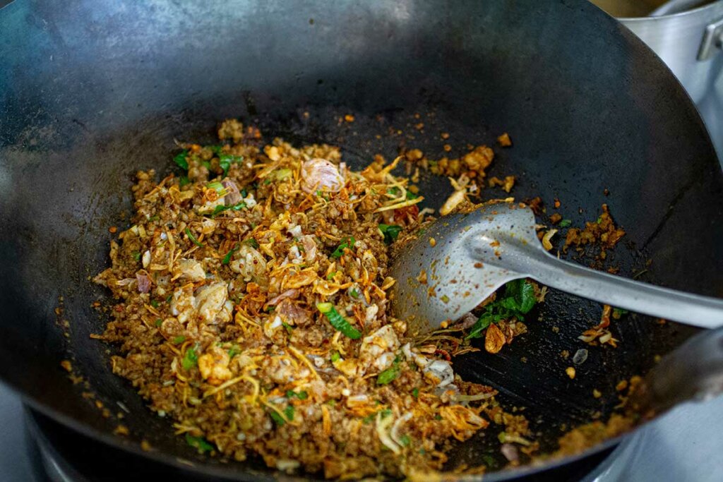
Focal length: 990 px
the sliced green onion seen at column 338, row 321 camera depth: 0.524 m
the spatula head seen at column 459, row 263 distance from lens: 0.532 m
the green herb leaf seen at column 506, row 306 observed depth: 0.549 m
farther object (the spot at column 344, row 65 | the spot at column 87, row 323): the spot at column 344, row 65
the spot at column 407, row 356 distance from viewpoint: 0.520 m
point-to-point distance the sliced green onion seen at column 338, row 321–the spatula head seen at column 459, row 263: 0.072 m
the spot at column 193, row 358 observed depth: 0.498 m
